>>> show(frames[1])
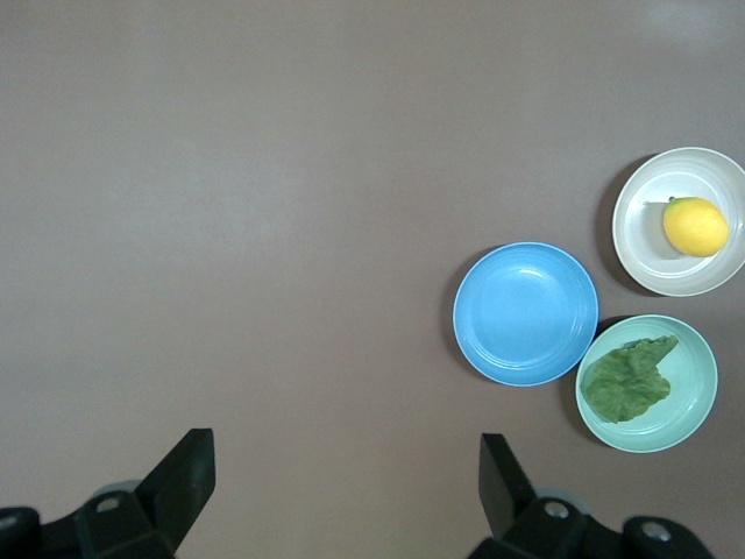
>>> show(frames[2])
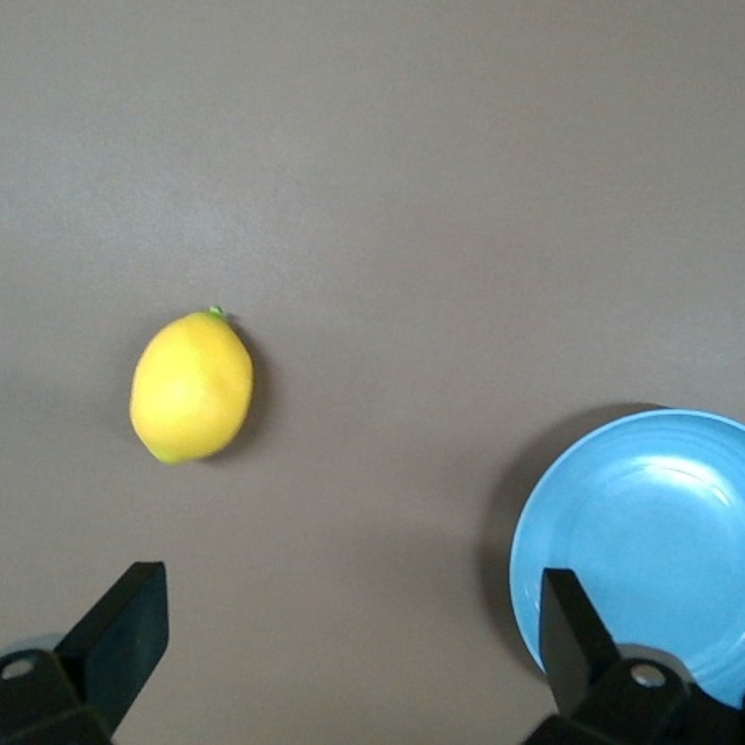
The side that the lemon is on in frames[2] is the left.
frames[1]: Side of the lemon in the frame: right.
